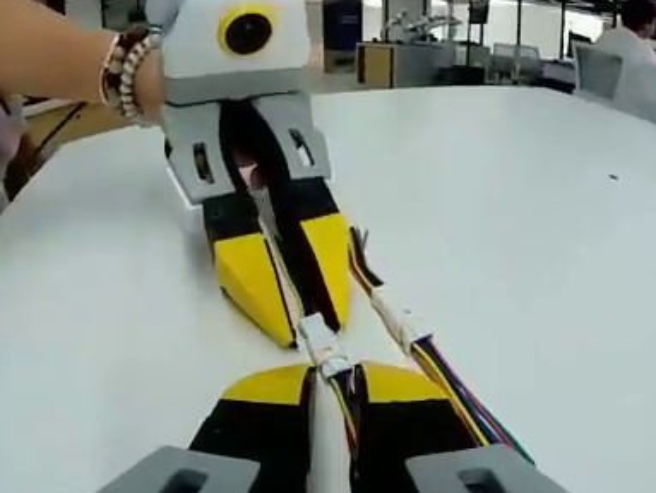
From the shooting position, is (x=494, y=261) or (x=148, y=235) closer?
(x=494, y=261)

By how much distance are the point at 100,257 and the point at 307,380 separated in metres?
0.17

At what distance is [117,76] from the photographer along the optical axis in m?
0.20

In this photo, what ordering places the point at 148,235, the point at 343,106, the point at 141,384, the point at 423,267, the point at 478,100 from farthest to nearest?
the point at 478,100, the point at 343,106, the point at 148,235, the point at 423,267, the point at 141,384

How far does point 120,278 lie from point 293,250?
0.344 ft

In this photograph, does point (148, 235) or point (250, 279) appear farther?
point (148, 235)

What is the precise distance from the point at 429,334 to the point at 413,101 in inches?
20.16

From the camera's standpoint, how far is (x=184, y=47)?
137mm

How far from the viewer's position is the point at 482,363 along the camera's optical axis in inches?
5.06

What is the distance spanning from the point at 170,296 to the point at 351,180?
0.558 feet

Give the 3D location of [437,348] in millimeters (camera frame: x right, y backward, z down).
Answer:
(44, -138, 42)

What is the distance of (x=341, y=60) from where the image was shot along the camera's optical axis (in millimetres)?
5246

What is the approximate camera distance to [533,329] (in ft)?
0.46

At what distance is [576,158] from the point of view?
328mm

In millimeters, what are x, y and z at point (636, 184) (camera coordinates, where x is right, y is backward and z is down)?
(319, -268, -53)

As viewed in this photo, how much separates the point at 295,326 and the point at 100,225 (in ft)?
0.60

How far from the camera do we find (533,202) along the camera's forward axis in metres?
0.24

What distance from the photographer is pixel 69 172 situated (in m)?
0.34

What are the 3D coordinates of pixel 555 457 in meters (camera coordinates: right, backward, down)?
(0.075, -0.088, 0.074)

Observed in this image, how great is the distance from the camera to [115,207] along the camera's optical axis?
255 mm

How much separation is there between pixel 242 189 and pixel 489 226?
15.4 cm

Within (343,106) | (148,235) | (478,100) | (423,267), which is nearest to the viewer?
(423,267)

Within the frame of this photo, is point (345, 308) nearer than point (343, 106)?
Yes
